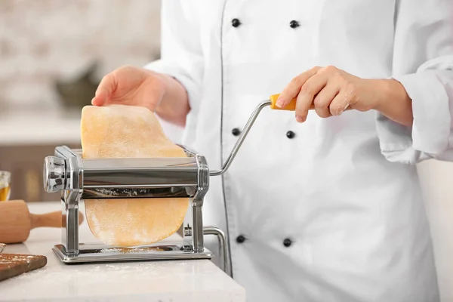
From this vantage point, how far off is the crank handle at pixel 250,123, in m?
I'd say 1.27 metres.
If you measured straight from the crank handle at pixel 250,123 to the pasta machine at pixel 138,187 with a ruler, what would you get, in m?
About 0.17 metres apart.
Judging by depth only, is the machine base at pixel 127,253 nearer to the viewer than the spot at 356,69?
Yes
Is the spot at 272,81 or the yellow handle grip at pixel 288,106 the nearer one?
The closer one is the yellow handle grip at pixel 288,106.
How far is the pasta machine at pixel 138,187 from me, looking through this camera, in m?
The depth is 1.22 metres.
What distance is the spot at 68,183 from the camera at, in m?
The camera is 1.20 metres from the spot at 68,183.
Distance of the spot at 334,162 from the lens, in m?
About 1.47 metres.
